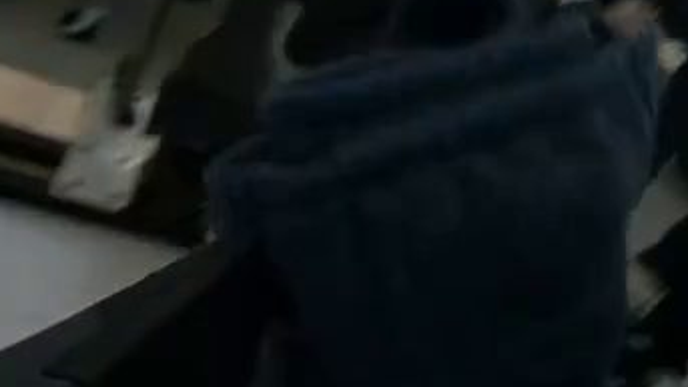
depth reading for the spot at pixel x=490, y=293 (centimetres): 9.9
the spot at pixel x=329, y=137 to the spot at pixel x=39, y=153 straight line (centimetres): 52.4
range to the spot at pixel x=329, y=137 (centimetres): 10.0
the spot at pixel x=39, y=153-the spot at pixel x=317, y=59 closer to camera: spot at pixel x=317, y=59
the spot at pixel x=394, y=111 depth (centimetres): 9.9
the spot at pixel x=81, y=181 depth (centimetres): 53.4
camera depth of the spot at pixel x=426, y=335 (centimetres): 10.0
